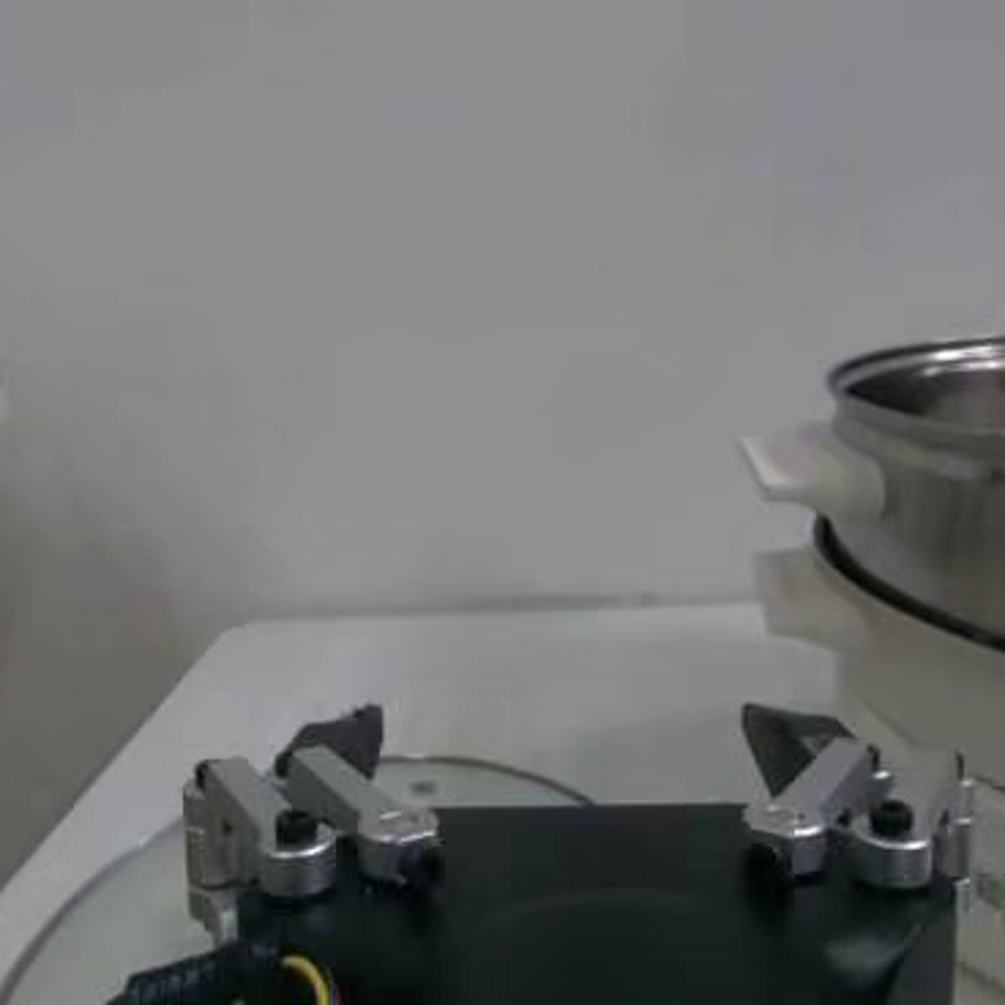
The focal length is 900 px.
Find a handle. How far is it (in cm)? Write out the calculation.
Position in the image: (812, 468)
Opposite edges: (752, 472), (878, 472)
Size in the image = 878 - 752 = 126 px
Physical size ≈ 4.8 cm
Depth = focal length · physical size / size in the image = 900 · 4.8 / 126 = 34.3 cm
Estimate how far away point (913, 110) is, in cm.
59.9
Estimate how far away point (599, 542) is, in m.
0.70
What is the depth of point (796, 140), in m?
0.61
